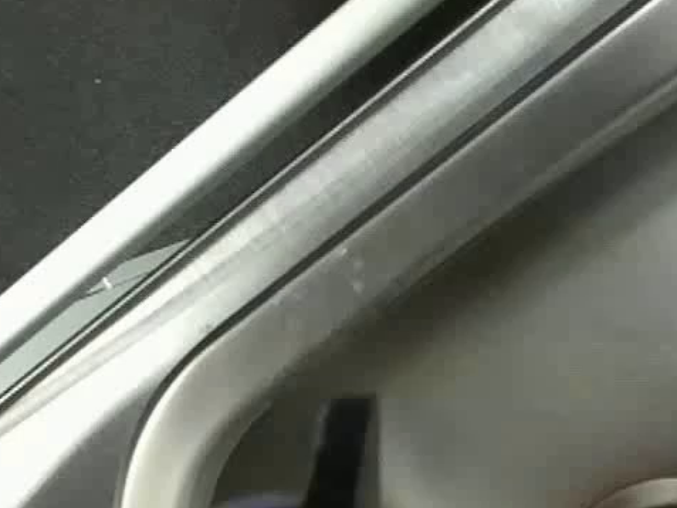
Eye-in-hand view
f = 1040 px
Going by depth from the camera, is the surface at (642,505) the nearer one relative to the surface at (496,190)?
no
Work out how far the surface at (237,105) is from the camera's viewpoint.
28cm
The surface at (642,505) and the surface at (197,494): distance?
22cm
So how far away from us is the surface at (197,494) in this picture?
37cm
What's the camera depth reading for the surface at (447,241)?
33cm
